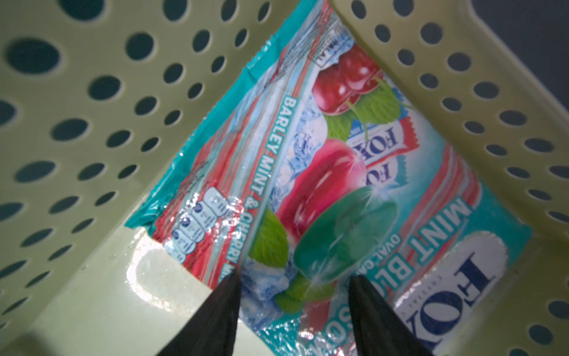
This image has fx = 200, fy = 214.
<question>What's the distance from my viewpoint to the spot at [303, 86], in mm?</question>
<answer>91 millimeters</answer>
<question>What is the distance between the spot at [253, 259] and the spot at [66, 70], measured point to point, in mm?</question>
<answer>87 millimeters</answer>
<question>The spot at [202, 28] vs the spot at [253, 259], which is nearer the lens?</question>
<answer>The spot at [202, 28]</answer>
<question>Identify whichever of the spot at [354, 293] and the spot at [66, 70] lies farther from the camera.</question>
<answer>The spot at [354, 293]</answer>
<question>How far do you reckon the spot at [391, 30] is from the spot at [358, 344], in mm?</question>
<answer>110 millimeters</answer>
